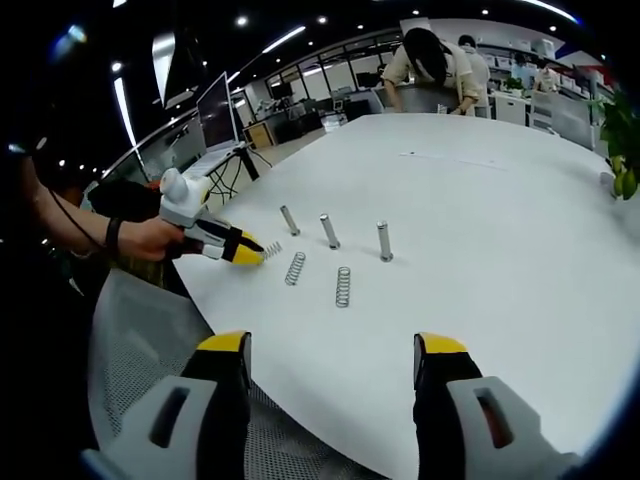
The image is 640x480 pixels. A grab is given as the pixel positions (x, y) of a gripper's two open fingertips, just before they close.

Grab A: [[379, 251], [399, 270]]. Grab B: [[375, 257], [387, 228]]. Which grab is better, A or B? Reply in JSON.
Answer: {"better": "B", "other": "finger_hits_object"}

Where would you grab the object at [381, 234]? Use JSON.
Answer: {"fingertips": [[375, 240], [395, 243]]}

